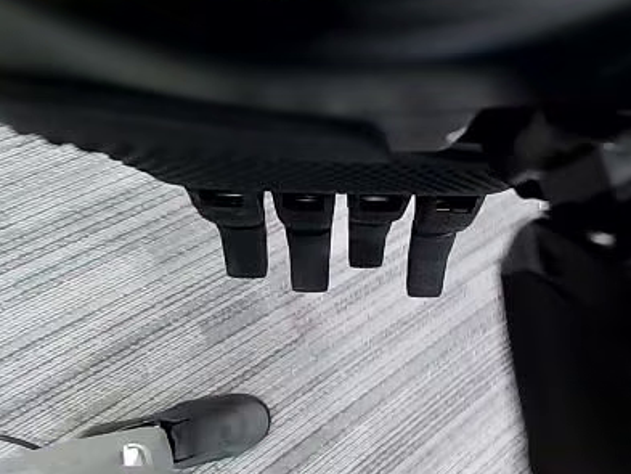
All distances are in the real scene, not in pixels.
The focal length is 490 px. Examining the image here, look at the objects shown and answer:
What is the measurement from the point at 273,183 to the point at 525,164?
0.05m

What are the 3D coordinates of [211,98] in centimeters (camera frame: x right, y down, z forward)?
(-1.3, -1.7, 6.4)

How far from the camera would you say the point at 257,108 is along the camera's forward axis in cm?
6.5

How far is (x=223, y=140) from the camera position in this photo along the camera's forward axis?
0.07m

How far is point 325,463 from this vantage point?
595mm

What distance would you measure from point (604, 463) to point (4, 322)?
2.042ft

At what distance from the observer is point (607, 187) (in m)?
0.06

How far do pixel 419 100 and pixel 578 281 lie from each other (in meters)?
0.04

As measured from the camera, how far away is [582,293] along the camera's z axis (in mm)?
68

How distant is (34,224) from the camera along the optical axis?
58.6 cm

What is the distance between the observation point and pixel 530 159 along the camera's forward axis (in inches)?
2.76

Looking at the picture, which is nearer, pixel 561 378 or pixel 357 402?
pixel 561 378

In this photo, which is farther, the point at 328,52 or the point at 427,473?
the point at 427,473

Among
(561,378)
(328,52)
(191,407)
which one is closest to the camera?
(328,52)

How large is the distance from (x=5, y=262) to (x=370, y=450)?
1.542 feet

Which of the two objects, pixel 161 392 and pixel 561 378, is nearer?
pixel 561 378

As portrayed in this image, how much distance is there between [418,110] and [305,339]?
1.880 ft

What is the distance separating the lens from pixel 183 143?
0.08 metres

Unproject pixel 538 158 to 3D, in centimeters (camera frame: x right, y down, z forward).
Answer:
(3.3, -1.2, 6.8)

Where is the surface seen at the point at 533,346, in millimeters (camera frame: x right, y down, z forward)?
(40, 20, 84)

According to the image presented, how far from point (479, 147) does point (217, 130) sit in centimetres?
4.4

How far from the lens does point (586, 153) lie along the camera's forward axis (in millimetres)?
60

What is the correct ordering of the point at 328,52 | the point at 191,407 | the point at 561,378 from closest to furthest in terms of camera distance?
the point at 328,52 < the point at 561,378 < the point at 191,407
